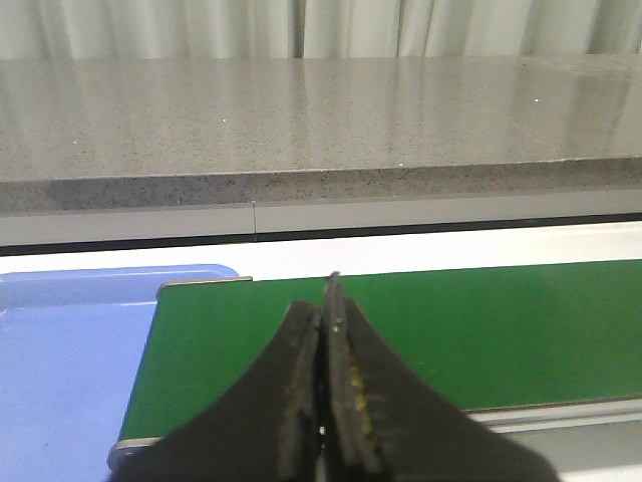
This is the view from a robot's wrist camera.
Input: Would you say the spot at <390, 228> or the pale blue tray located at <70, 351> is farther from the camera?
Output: spot at <390, 228>
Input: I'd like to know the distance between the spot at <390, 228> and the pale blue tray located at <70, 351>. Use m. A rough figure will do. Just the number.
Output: 0.38
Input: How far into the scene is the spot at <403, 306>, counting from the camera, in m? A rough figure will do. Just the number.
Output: 0.39
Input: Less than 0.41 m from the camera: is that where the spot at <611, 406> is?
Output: Yes
